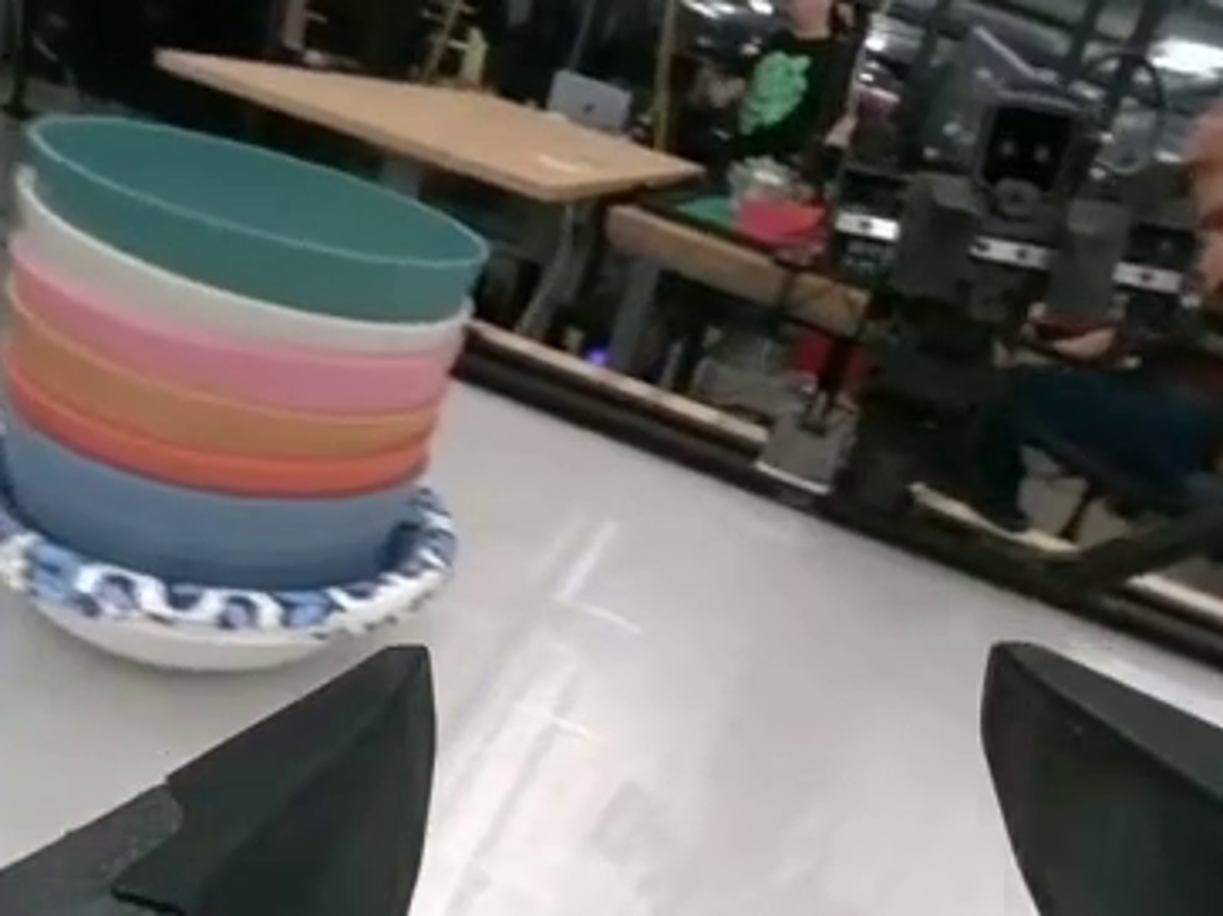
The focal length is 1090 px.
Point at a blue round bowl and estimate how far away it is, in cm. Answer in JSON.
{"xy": [200, 537], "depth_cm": 35.8}
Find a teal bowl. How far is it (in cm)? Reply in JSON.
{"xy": [304, 247], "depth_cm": 32.5}
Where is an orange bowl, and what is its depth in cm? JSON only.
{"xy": [207, 469], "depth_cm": 34.9}
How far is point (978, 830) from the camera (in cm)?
46.0
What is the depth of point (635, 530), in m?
0.67
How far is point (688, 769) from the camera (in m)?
0.44
